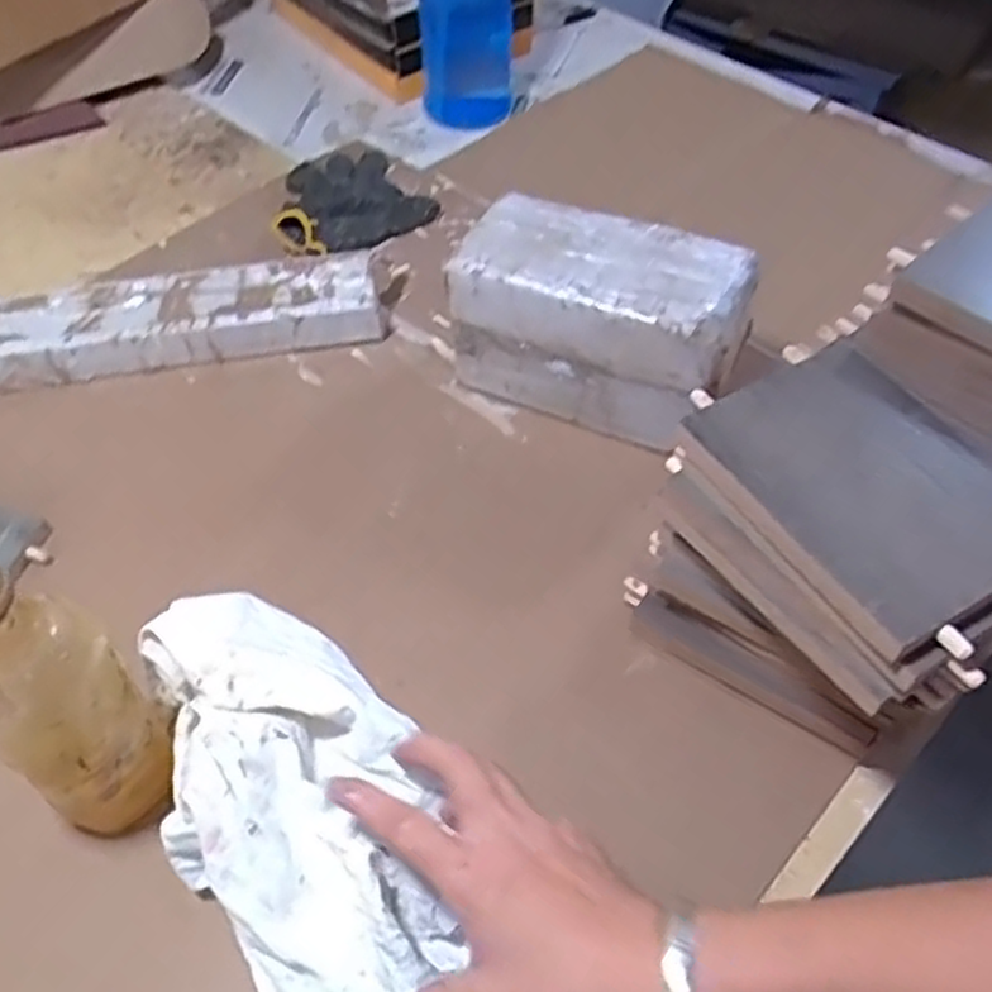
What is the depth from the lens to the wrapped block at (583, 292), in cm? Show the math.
Edges: (451, 257), (742, 337)
Real span parallel to the image plane ≈ 21.8 cm
Apparent span = √((742 - 451)² + (337 - 257)²) = 302 px
Focal length ≈ 920 px
Distance from the camera = focal length · real span / apparent span = 920 · 21.8 / 302 = 66.4 cm
